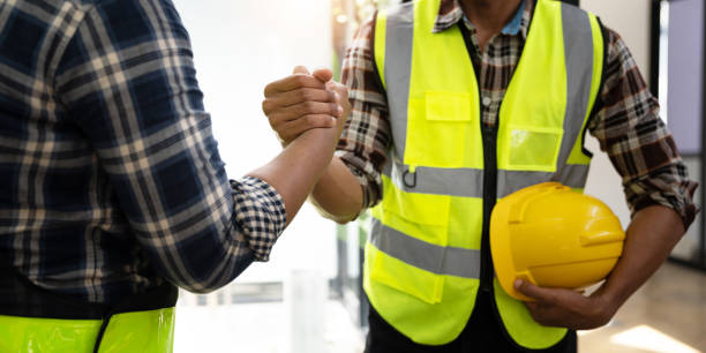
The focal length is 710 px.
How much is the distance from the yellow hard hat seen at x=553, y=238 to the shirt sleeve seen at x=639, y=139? ~11.4 inches.
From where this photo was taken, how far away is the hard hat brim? ~45.6 inches.
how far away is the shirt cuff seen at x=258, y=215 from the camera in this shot ~34.6 inches.
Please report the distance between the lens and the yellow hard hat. ~44.5 inches.
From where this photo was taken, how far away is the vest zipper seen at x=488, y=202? ~48.4 inches.
